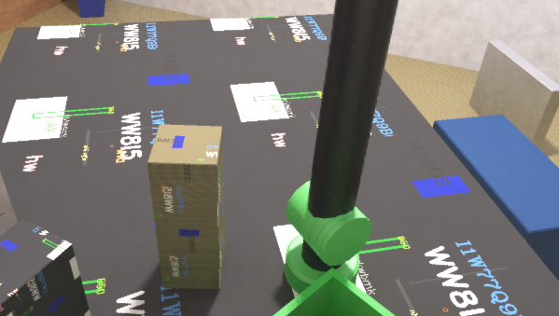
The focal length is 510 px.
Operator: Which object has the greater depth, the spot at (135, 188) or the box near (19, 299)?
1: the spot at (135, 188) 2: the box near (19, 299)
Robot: 1
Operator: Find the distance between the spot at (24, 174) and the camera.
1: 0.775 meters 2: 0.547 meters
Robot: 1
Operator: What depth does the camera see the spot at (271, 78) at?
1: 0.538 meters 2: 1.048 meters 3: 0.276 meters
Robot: 2
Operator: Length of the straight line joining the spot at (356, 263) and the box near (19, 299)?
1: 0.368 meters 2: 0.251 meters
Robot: 1
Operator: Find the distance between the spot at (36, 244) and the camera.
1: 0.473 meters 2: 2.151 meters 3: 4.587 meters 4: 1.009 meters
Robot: 1
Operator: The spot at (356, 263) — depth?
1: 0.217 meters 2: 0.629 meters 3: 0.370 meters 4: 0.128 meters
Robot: 2
